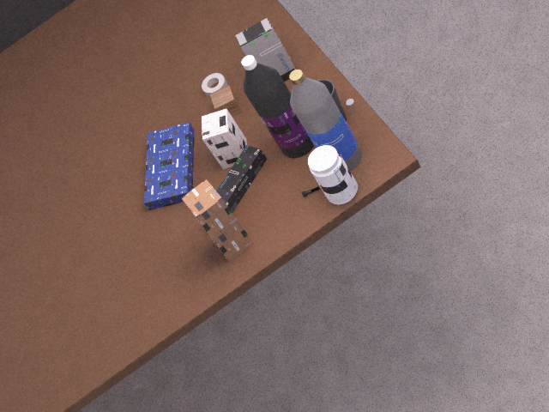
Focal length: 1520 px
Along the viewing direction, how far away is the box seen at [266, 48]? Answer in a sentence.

In camera coordinates, the box seen at [266, 48] has a depth of 3.61 m.

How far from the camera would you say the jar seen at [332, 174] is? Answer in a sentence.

The jar seen at [332, 174] has a depth from the camera of 3.33 m.

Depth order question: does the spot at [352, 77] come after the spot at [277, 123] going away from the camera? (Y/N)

Y

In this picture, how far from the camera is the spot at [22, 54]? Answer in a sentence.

The spot at [22, 54] has a depth from the camera of 4.13 m.

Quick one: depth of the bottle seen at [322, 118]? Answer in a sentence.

The z-distance from the camera to the bottle seen at [322, 118] is 3.32 m.

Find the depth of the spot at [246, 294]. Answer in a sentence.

From the viewpoint of this photo, the spot at [246, 294] is 4.60 m away.

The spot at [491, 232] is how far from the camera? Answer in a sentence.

In this image, the depth of the spot at [491, 232] is roughly 4.40 m.

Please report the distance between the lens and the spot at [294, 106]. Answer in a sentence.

Measured from the camera, the spot at [294, 106] is 3.31 m away.

